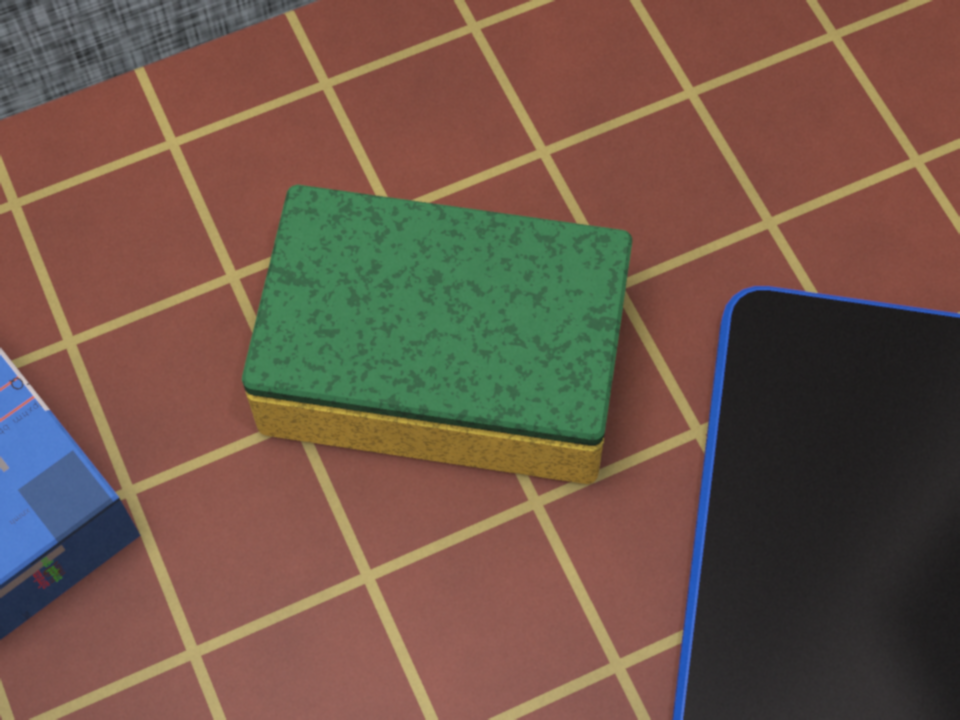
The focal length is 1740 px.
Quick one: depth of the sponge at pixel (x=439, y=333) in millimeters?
410 mm
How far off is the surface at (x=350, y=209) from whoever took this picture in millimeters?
424 mm
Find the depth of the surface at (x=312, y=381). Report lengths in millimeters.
405 mm
